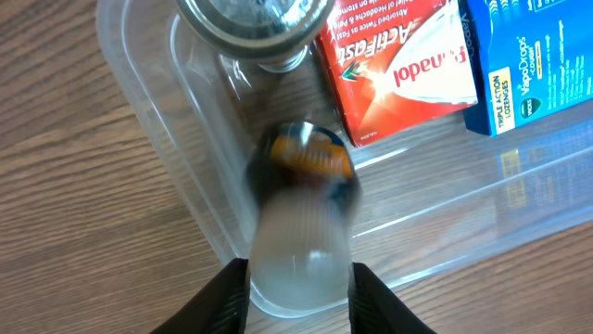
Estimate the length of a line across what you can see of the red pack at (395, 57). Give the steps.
Physical size ≈ 7.0 cm
Edge pixels: (330, 79), (463, 36)
Size in the image = √((463 − 330)² + (79 − 36)²) = 140 px
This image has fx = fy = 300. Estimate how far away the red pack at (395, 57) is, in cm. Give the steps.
Depth = focal length × physical size / size in the image = 300 × 7.0 / 140 = 15.0 cm
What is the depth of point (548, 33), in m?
0.15
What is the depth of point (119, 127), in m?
0.19
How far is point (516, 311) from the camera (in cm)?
25.9
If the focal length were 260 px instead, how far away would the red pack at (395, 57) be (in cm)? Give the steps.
Depth = focal length × physical size / size in the image = 260 × 7.0 / 140 = 13.0 cm
